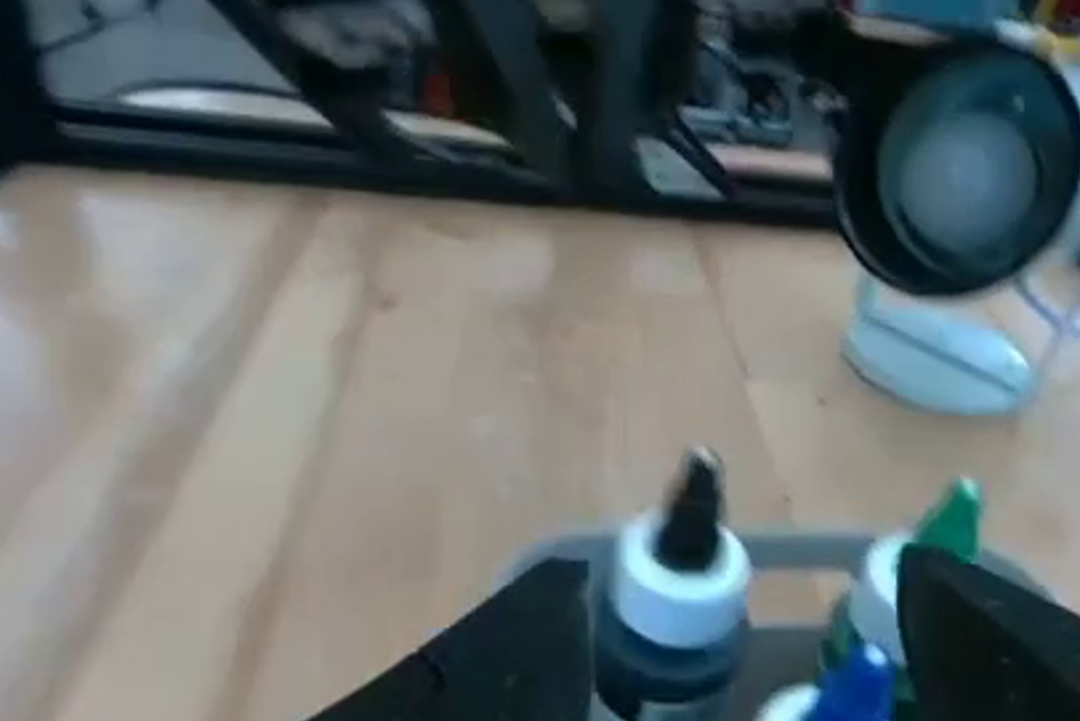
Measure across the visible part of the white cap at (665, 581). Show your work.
Real span ≈ 2.7 cm
Edge pixels: (616, 575), (745, 592)
Apparent span = √((745 − 616)² + (592 − 575)²) = 130 px
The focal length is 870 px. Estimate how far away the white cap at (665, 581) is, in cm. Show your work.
Depth = focal length × real span / apparent span = 870 × 2.7 / 130 = 18.1 cm
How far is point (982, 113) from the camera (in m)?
0.373
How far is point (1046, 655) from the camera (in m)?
0.075
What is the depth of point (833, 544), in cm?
22.3
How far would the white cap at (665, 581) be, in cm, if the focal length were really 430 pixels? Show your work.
Depth = focal length × real span / apparent span = 430 × 2.7 / 130 = 8.9 cm
